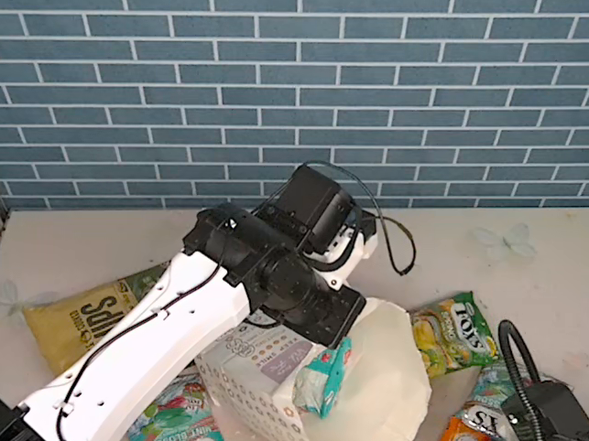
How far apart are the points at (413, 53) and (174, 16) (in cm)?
35.9
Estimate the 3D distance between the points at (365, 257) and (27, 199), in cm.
78.9
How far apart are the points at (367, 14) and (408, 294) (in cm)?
44.9
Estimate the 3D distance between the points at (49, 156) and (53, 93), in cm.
13.7
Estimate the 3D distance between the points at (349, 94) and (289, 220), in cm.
53.9
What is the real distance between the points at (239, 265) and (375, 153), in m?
0.701
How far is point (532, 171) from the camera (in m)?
1.205
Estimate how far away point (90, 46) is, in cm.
100.9
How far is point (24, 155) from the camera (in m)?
1.181
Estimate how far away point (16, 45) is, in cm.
101.1
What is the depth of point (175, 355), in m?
0.508
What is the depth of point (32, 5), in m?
0.959
